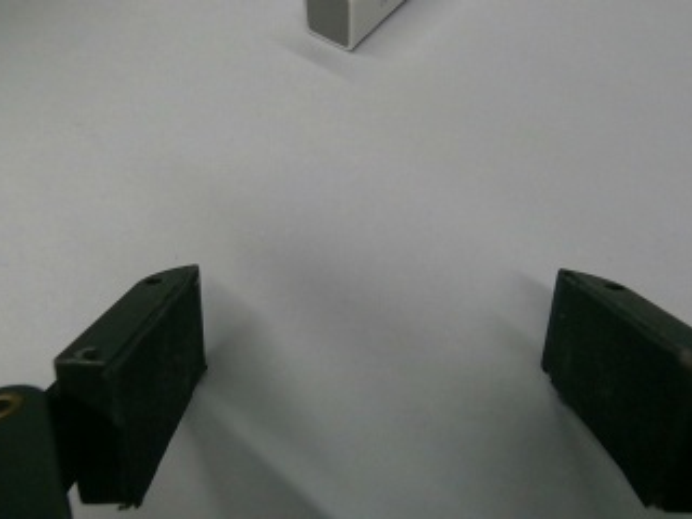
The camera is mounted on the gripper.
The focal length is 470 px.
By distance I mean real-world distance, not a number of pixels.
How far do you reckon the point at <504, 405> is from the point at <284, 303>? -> 0.053 meters
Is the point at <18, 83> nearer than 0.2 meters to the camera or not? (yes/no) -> yes
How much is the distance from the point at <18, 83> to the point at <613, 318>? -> 0.172 meters
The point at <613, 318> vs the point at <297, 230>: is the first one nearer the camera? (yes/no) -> yes
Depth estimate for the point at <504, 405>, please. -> 0.099 meters
